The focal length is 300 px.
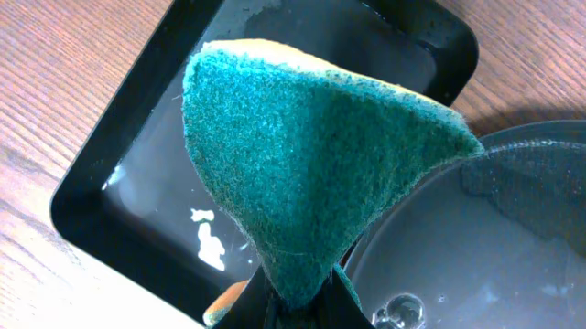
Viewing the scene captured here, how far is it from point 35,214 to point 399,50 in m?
0.326

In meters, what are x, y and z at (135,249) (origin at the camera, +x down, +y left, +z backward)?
(0.067, 0.128, -0.235)

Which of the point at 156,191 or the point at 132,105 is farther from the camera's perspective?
the point at 156,191

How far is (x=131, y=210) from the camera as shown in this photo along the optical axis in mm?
244

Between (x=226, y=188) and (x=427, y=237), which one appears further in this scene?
(x=427, y=237)

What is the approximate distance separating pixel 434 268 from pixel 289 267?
22.4cm

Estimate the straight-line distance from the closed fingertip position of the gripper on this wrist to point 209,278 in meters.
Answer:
0.181

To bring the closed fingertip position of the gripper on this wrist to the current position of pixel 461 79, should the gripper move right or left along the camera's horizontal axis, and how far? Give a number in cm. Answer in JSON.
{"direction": "right", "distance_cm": 11.5}

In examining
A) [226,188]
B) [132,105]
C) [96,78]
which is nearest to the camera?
[226,188]

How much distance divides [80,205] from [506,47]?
35.4 cm

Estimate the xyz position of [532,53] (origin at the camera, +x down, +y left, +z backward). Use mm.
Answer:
(-90, -191, -237)

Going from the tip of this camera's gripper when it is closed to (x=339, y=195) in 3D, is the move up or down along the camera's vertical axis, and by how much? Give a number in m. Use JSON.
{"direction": "up", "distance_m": 0.027}

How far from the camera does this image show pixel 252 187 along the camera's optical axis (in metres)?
0.064

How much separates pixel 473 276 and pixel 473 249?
0.024 metres

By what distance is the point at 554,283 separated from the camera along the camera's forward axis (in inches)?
9.85

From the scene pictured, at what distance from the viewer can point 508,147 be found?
23.9 cm

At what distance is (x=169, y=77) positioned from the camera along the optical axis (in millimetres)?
229

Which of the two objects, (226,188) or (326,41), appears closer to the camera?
(226,188)

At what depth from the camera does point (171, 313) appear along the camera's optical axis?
0.832ft

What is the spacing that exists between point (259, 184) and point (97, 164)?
0.206 metres

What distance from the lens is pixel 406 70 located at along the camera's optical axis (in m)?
0.235

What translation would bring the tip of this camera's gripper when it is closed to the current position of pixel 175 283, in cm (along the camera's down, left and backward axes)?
(6.0, 9.4, -13.7)

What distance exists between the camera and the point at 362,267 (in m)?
0.244

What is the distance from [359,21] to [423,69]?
0.063 meters

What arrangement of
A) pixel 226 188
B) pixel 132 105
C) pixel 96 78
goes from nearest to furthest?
pixel 226 188, pixel 132 105, pixel 96 78

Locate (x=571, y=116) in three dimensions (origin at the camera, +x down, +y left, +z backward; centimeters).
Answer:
(-4.0, -22.7, -24.2)

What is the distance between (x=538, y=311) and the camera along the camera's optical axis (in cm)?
25.2
